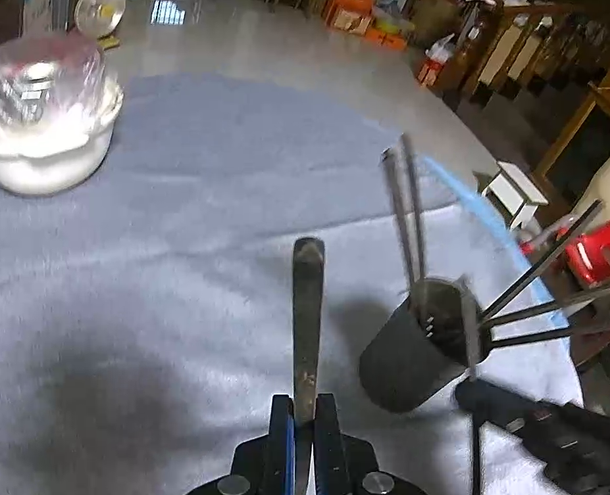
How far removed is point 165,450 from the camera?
256 mm

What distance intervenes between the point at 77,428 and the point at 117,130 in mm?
405

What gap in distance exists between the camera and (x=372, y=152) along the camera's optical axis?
2.137ft

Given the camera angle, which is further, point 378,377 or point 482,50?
point 482,50

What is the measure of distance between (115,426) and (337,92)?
251.4 cm

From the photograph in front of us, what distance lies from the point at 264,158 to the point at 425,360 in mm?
364

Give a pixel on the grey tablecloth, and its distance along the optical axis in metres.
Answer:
(67,313), 0.306 metres

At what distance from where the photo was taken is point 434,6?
403.5cm

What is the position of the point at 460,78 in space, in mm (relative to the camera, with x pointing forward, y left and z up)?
(2988, -1281, 1439)

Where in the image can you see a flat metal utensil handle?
(306,313)

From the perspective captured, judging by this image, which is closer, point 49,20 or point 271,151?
point 271,151

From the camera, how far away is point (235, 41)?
8.917ft

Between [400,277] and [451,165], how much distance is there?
1982 mm

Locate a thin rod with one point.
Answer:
[476, 462]

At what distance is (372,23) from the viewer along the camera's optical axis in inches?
149.55

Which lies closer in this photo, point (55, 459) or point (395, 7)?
point (55, 459)

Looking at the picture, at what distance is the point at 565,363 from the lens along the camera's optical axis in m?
0.44

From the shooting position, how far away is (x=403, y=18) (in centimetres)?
409.2

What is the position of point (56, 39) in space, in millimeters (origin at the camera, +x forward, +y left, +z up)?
(334, 260, 236)

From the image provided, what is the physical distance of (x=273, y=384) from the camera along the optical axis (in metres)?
0.32
